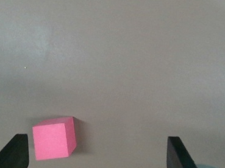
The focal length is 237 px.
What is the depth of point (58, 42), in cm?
47.8
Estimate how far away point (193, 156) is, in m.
0.443
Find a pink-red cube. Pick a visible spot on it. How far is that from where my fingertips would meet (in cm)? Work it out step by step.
Where the fingertips would meet: at (98, 148), depth ≈ 16.4 cm
Pink-red cube: at (55, 137), depth ≈ 40.8 cm
Forward = object depth − fingertip depth = 40.8 − 16.4 = 24.4 cm
Right of the fingertips ≈ -9.0 cm
Down from the fingertips ≈ 7.3 cm
Distance = √(forward² + right² + down²) = √(24.4² + (-9.0)² + 7.3²) = 27.0 cm
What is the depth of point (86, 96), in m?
0.467
